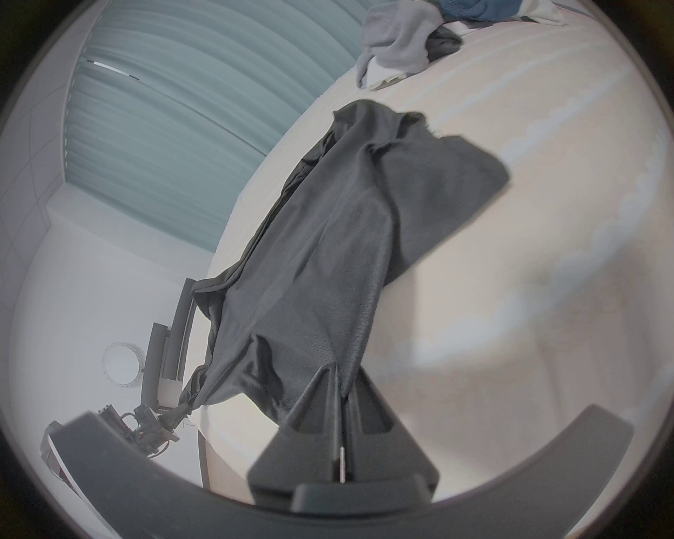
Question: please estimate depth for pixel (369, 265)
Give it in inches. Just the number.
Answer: 4.0

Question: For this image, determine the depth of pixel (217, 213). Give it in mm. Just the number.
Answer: 1724

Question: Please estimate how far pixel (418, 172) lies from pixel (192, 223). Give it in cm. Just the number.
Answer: 244.2

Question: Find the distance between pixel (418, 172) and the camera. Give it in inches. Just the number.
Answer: 4.3

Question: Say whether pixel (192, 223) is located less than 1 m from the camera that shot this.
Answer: no

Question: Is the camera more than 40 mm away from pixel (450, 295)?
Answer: yes

